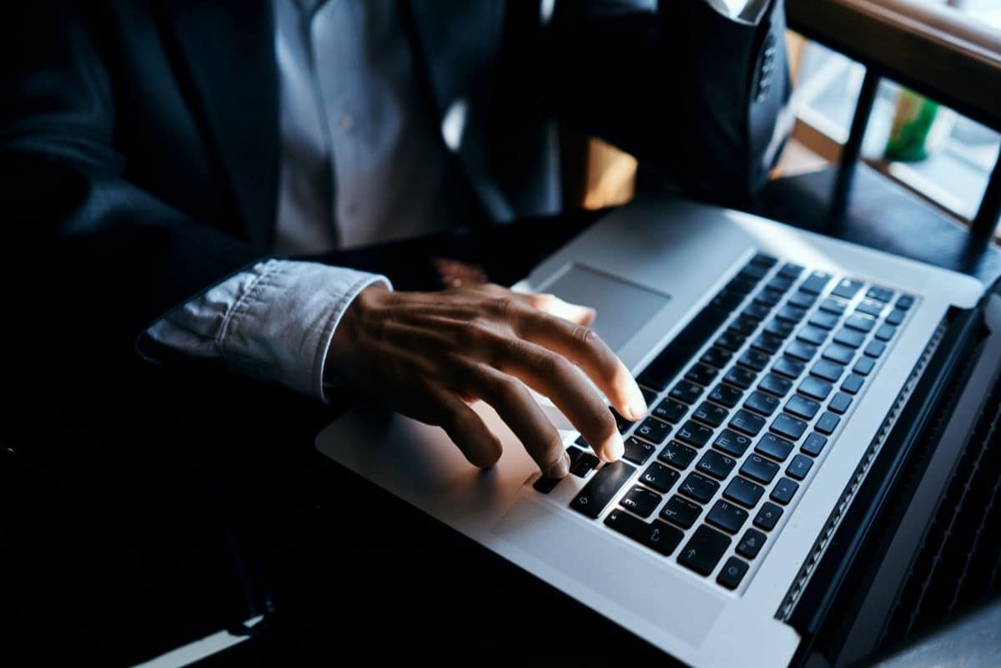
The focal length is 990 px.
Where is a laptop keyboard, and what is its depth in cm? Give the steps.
Pixel: (739, 416)
Opposite edges: (634, 538), (856, 280)
Apparent size = √((856 − 634)² + (538 − 280)²) = 340 px
Real size ≈ 18.4 cm
Distance = focal length × real size / apparent size = 990 × 18.4 / 340 = 53.6 cm
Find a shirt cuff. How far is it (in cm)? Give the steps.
Pixel: (269, 321)
Opposite edges: (155, 340), (389, 287)
Apparent size = √((389 − 155)² + (340 − 287)²) = 240 px
Real size ≈ 14.6 cm
Distance = focal length × real size / apparent size = 990 × 14.6 / 240 = 60.2 cm
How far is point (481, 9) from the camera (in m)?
0.881
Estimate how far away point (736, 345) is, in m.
0.585
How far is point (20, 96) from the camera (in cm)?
64.8
